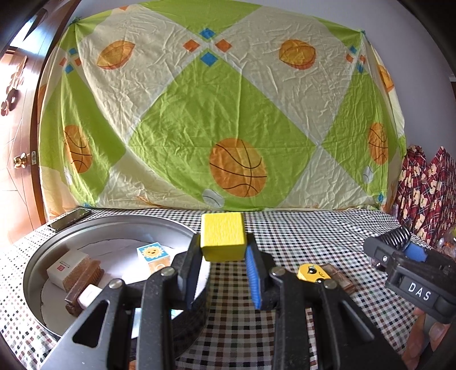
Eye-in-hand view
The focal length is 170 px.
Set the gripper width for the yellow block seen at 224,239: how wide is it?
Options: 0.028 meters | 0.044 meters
0.028 meters

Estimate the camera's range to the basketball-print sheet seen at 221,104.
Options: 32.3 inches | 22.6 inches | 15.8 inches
15.8 inches

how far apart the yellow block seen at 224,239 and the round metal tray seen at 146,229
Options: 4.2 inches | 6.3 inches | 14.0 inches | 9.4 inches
9.4 inches

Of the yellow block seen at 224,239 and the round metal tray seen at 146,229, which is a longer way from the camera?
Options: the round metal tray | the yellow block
the round metal tray

